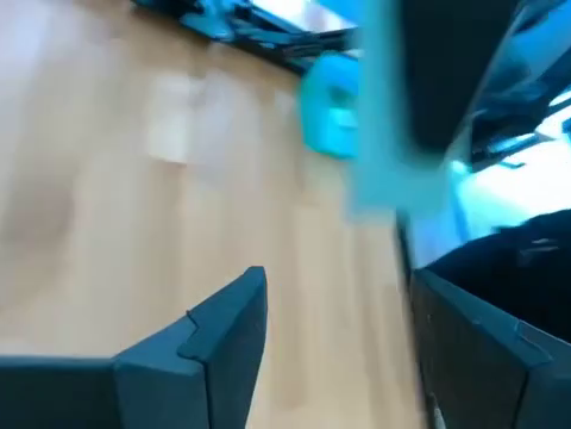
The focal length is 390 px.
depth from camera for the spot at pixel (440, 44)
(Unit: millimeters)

approx. 99 mm

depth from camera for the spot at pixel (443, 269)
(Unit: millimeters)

approx. 625 mm

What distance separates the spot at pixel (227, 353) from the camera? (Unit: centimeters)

approx. 6.6 cm

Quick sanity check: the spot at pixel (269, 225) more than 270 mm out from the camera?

yes

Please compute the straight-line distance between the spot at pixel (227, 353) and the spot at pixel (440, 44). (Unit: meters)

approx. 0.091 m

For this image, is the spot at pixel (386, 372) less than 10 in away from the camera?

no

